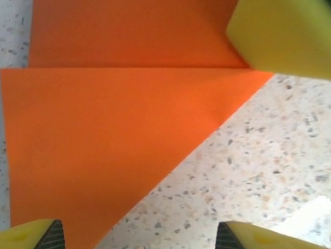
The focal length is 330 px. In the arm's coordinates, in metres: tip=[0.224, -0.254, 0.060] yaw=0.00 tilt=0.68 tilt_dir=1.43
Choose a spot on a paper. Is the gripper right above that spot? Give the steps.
Paper: at (111, 124)
Going straight down, the gripper lands at: (127, 217)
Error right in the image ≈ -0.008 m
Error up in the image ≈ 0.038 m
Image right, in the arm's axes = (cos(yaw), sin(yaw)) = (cos(0.00), sin(0.00)) = (1.000, 0.000)
Image up, in the arm's axes = (-sin(yaw), cos(yaw)) = (0.000, 1.000)
Move = error right × image right + error up × image up = -0.008 × (1.000, 0.000) + 0.038 × (0.000, 1.000) = (-0.008, 0.038) m
Target = tip + move = (0.224, -0.254) + (-0.008, 0.038) = (0.216, -0.216) m
Distance to move = √((-0.008)² + 0.038²) = 0.039 m
Lined up (within 0.02 m)? 0.039 ≥ 0.02, so no
